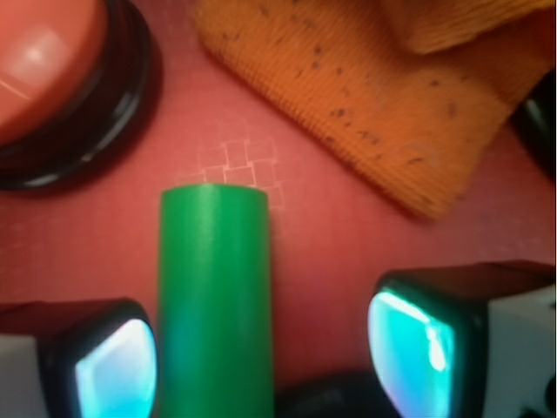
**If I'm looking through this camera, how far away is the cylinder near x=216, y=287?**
The cylinder near x=216, y=287 sits about 67 millimeters away.

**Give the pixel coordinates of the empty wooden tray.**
I don't see an empty wooden tray.

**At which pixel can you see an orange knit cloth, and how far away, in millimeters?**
x=392, y=97, 90 millimeters

